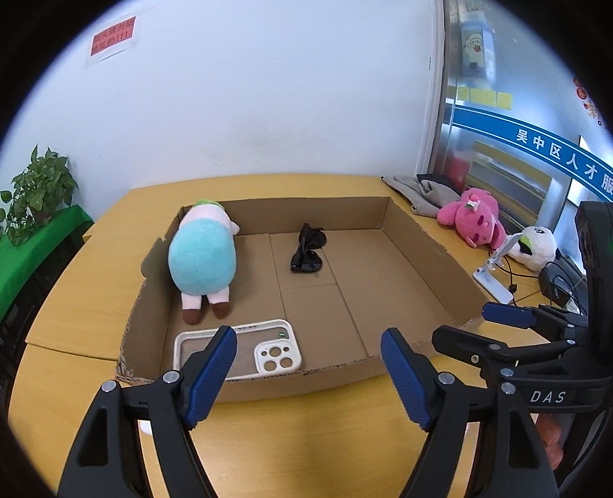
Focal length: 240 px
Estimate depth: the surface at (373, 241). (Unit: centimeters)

48.8 cm

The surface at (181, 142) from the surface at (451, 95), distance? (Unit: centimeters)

119.3 cm

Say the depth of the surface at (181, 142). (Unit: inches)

28.1 in

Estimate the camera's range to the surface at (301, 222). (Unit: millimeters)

482 mm

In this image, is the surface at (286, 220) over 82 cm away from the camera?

no

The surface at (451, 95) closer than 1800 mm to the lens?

yes

